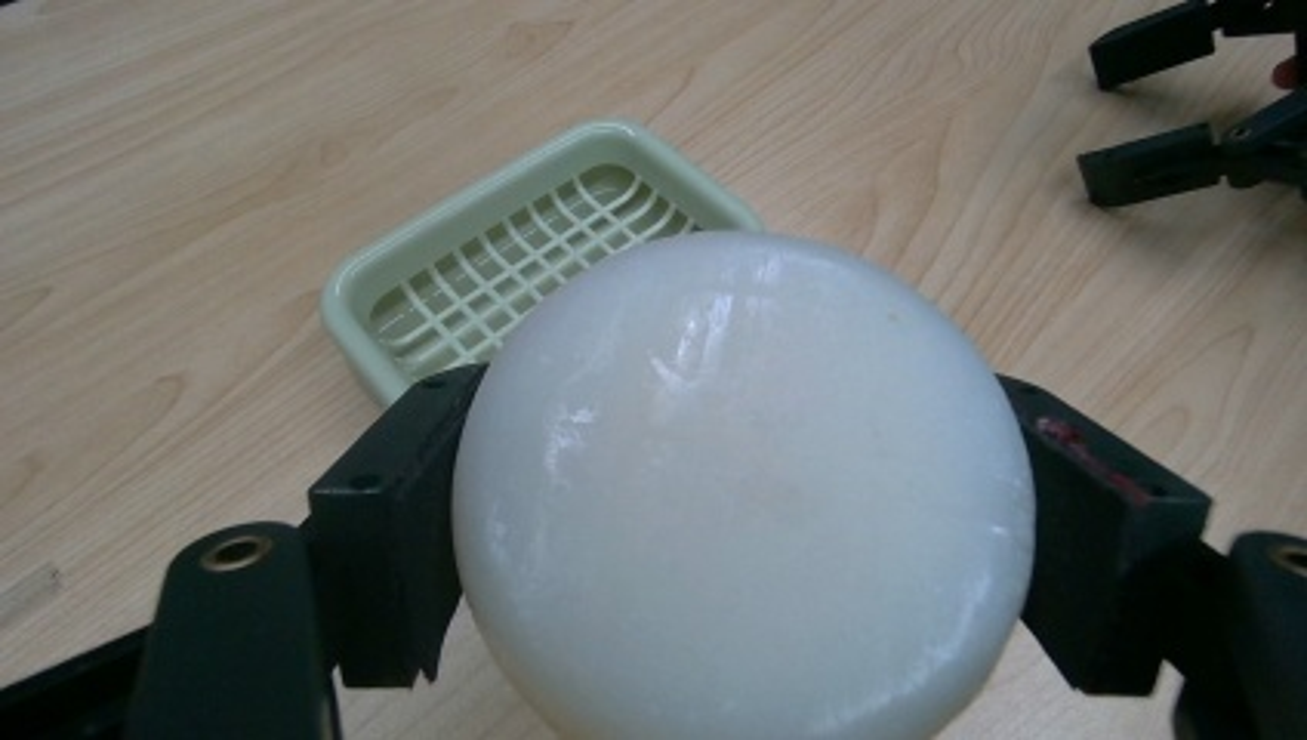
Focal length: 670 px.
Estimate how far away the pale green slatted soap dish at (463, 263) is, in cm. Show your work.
Real size ≈ 12.1 cm
Edge pixels: (335, 336), (691, 166)
Apparent size = √((691 − 335)² + (336 − 166)²) = 395 px
Depth = focal length × real size / apparent size = 670 × 12.1 / 395 = 20.5 cm
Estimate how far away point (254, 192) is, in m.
0.25
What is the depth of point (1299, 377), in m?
0.23
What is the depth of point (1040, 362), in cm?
22.5
